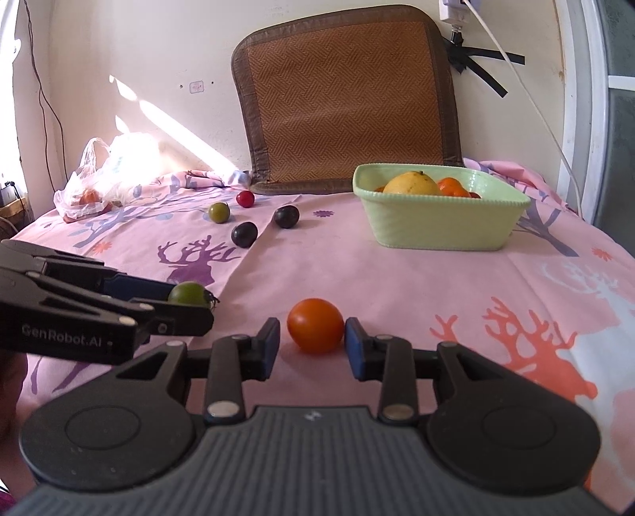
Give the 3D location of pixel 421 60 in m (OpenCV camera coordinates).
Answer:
(0.189, -0.329, 0.399)

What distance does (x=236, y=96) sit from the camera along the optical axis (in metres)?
0.51

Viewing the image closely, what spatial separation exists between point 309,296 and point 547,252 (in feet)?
0.80

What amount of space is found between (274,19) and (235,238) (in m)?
0.45

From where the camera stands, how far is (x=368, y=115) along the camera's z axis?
464 millimetres

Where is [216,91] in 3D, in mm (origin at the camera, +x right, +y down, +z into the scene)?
(-188, -327, 509)

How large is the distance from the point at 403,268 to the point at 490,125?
0.42 meters

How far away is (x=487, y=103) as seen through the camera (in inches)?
16.61

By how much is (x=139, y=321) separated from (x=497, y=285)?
237 millimetres

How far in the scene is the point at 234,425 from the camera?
0.05 meters

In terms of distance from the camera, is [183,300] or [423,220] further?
[423,220]

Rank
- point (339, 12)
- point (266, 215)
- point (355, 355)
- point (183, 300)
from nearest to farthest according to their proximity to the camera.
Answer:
point (355, 355) → point (183, 300) → point (266, 215) → point (339, 12)

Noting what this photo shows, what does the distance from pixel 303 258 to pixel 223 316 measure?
3.62 inches

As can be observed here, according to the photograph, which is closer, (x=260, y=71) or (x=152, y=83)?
(x=260, y=71)

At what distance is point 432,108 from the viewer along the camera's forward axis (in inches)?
17.01

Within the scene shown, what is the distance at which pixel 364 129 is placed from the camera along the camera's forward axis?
0.48 m

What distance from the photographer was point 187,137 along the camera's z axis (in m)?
0.57

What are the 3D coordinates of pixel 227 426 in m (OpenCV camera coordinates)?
(-0.016, 0.034, 0.049)

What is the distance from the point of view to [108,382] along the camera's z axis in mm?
57

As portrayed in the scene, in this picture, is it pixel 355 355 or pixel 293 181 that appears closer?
pixel 355 355

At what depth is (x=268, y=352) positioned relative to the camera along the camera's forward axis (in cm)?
10.6

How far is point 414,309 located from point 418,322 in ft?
0.04

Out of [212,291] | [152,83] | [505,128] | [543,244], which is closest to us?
[212,291]
